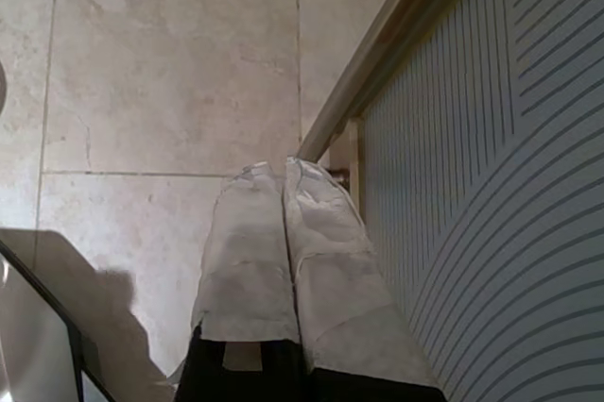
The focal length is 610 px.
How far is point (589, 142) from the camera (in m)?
0.28
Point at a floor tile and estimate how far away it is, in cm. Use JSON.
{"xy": [174, 61], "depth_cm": 80.2}
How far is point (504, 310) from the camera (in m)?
0.36
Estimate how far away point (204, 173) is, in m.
0.78
